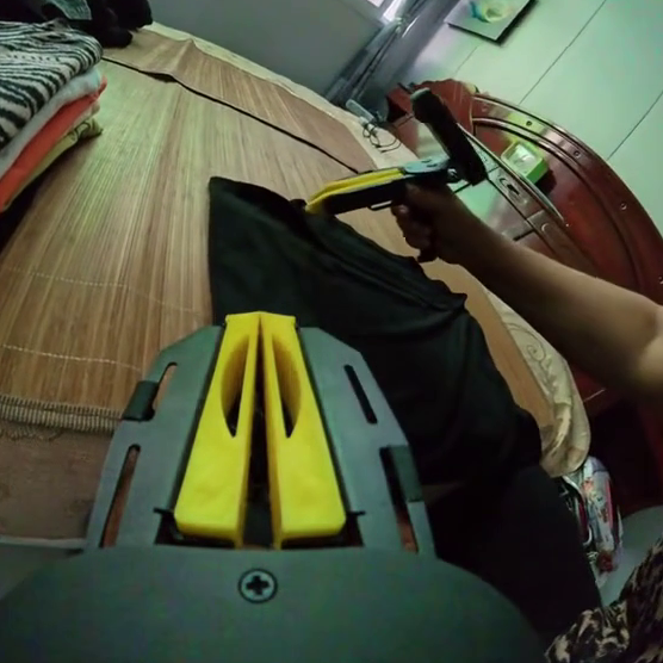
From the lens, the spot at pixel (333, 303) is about 43 centimeters away.
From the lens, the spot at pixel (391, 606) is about 5 centimeters away.
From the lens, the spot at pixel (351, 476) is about 7 centimeters away.
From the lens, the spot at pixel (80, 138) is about 32 centimeters away.
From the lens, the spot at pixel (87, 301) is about 22 centimeters away.
